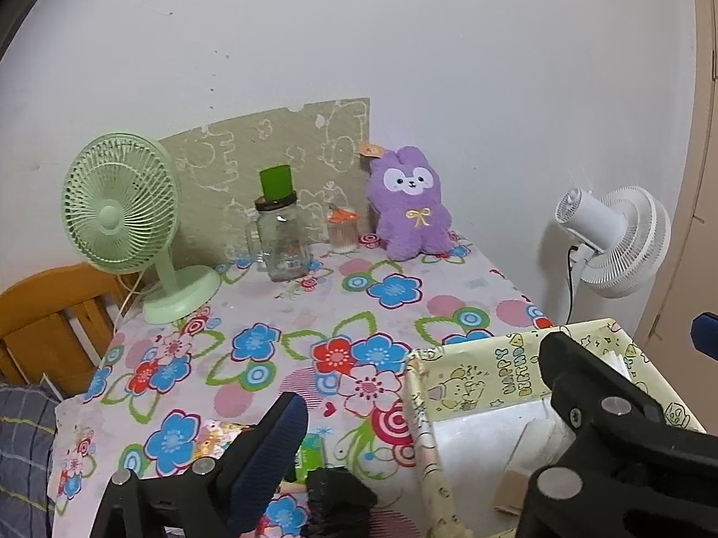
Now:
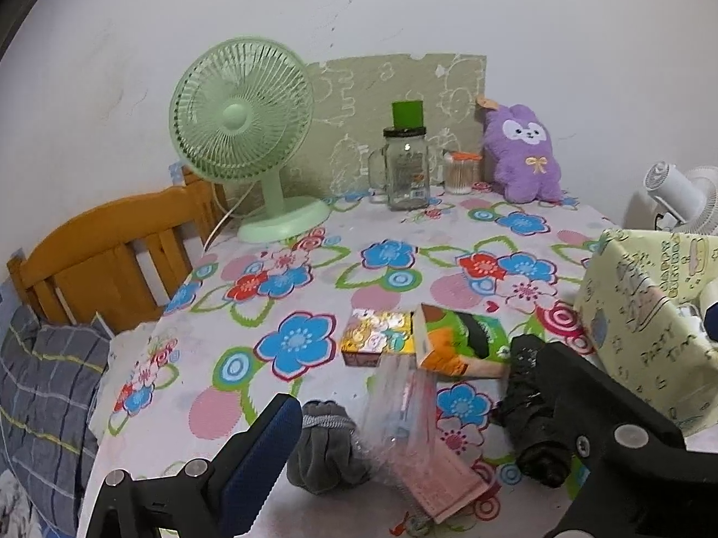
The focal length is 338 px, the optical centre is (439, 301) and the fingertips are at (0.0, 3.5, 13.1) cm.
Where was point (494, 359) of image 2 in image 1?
[302, 483]
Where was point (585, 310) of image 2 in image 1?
[409, 423]
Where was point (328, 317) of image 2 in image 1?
[195, 418]
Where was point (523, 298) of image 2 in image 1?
[363, 397]
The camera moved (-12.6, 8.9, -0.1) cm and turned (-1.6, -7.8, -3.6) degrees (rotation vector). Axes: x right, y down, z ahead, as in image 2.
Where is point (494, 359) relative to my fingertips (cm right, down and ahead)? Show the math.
In image 1: (302, 483)
Lens distortion: too large to triangulate
Depth ~ 24.3 cm
Right of the camera = (x - centre x) * depth / focal length = (494 - 439) * 24.3 / 338 = 4.0 cm
Down from the camera = (y - centre y) * depth / focal length = (359 - 301) * 24.3 / 338 = 4.2 cm
From the fingertips = (right, down, depth) - fingertips = (4.0, 4.2, 24.3) - (0.0, 3.5, 13.1) = (4.0, 0.7, 11.2) cm
If I closed now, would that point be between the fingertips? no
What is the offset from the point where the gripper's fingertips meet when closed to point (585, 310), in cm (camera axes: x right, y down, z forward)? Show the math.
In image 1: (409, 423)
Lens distortion: too large to triangulate
Depth ~ 28.4 cm
Right of the camera ~ 13.1 cm
Down from the camera ~ 0.8 cm
From the fingertips = (right, down, depth) - fingertips = (13.1, 0.8, 28.4) - (0.0, 3.5, 13.1) = (13.1, -2.7, 15.3) cm
If I closed now, would that point be between the fingertips? no
